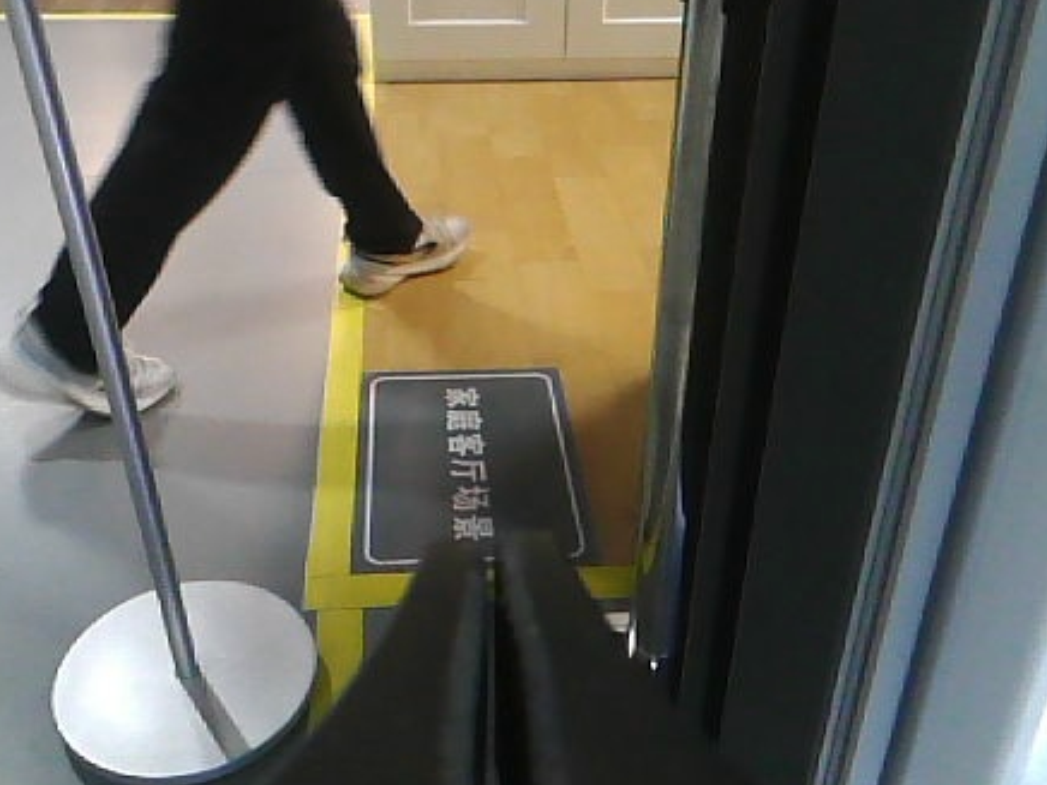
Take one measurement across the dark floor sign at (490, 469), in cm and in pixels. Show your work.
Physical span ≈ 30.3 cm
Edge pixels: (361, 472), (577, 467)
Span in pixels = √((577 - 361)² + (472 - 467)²) = 216 px
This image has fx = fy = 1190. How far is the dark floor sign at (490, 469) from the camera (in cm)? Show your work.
Distance from the camera = focal length × physical span / span in pixels = 1190 × 30.3 / 216 = 166.9 cm
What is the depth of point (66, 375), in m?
1.792
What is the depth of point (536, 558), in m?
0.113
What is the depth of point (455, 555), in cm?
11.4
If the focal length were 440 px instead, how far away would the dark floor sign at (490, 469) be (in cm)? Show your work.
Distance from the camera = focal length × physical span / span in pixels = 440 × 30.3 / 216 = 61.7 cm
